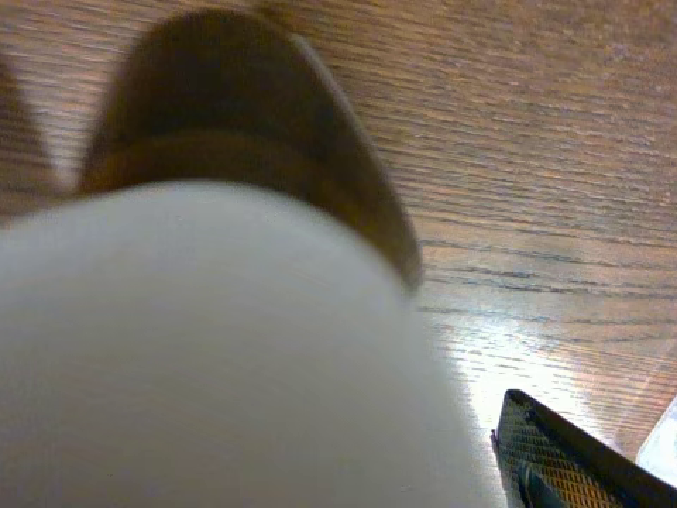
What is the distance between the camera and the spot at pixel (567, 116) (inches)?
4.4
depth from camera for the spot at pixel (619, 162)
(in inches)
4.6
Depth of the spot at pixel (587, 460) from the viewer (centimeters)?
6.5
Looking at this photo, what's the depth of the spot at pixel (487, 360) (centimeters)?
14.3
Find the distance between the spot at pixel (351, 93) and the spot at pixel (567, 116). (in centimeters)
5.3
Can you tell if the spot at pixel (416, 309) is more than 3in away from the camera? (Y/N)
Y
